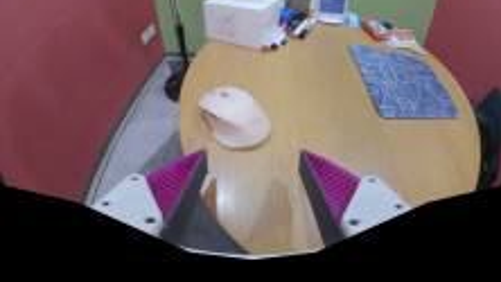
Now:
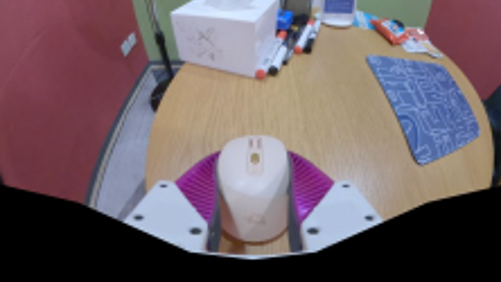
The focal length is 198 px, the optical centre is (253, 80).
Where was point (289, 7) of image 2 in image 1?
[291, 6]
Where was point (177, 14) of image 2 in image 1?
[208, 3]
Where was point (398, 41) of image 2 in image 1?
[381, 37]
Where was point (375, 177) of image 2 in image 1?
[341, 115]
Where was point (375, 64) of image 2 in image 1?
[355, 50]
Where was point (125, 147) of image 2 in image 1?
[137, 127]
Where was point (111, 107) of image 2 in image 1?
[127, 89]
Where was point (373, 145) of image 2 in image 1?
[342, 97]
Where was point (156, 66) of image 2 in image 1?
[172, 57]
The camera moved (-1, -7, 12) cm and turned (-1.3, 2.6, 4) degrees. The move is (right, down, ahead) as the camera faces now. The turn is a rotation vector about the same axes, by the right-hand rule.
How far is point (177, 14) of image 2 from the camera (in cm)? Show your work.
Same point in image 1: (208, 3)
Lens distortion: too large to triangulate
Depth by eye ~ 28.1 cm
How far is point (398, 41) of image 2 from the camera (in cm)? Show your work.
Same point in image 1: (381, 37)
Lens distortion: too large to triangulate
Depth by eye ~ 39.8 cm
